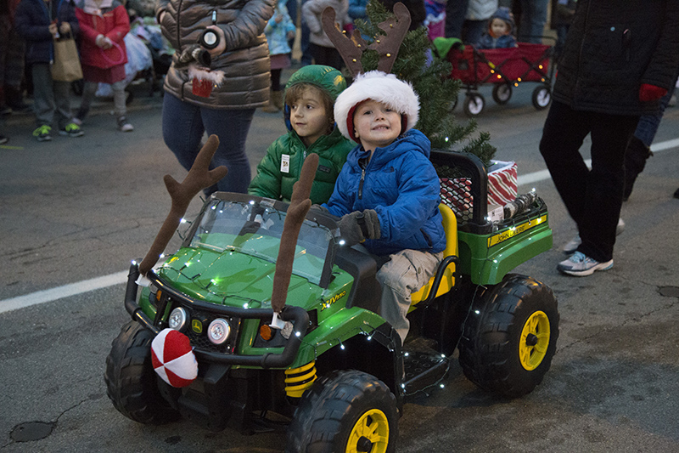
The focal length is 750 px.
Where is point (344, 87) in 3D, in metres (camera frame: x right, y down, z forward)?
(0.02, -0.67, 3.63)

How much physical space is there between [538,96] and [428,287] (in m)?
8.52

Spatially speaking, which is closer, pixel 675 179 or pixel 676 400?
pixel 676 400

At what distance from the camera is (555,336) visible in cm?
352

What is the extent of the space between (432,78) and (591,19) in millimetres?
1468

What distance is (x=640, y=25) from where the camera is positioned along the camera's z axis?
172 inches

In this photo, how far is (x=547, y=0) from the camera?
46.5 feet

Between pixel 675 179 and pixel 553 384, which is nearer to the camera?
pixel 553 384

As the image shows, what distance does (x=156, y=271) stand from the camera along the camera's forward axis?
2879 mm

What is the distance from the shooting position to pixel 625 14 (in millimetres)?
4391

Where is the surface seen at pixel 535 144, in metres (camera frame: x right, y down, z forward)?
(2.27, -0.95, 8.68)

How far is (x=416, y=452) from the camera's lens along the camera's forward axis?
9.79ft

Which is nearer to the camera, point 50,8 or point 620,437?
point 620,437

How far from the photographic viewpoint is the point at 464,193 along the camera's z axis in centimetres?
337

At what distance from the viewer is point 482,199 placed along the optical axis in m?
3.25

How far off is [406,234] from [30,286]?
282 centimetres

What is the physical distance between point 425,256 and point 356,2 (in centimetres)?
756

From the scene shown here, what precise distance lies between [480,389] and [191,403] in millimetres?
1455

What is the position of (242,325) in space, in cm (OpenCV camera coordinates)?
(-33, 34, 255)

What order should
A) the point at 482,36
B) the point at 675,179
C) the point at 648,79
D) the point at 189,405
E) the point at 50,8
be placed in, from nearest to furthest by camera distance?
the point at 189,405
the point at 648,79
the point at 675,179
the point at 50,8
the point at 482,36

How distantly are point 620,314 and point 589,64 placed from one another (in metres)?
1.51

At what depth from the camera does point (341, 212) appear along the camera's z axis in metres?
3.38

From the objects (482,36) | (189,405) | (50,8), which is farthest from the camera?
(482,36)
